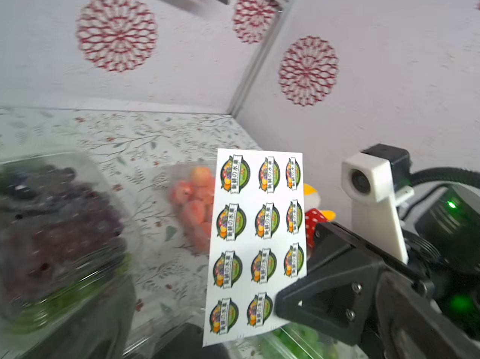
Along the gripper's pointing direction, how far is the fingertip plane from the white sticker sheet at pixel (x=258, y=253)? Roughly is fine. ~6 cm.
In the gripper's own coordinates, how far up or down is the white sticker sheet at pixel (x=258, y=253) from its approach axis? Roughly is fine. Down: 5 cm.
